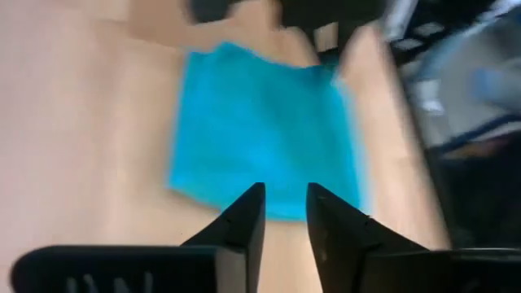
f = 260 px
Input: What left-right shift would put the TCP in line with the turquoise towel near x=264, y=131? Use a full sentence.
Output: To be in line with the turquoise towel near x=264, y=131, the fingertips should slide 0.9 cm to the left.
Input: What is the depth gap between the gripper fingertips and the turquoise towel near x=264, y=131, along the approach direction only? Use a full sentence.
Output: Only counting the approach direction, the turquoise towel near x=264, y=131 is forward of the fingertip plane by 13.6 cm.
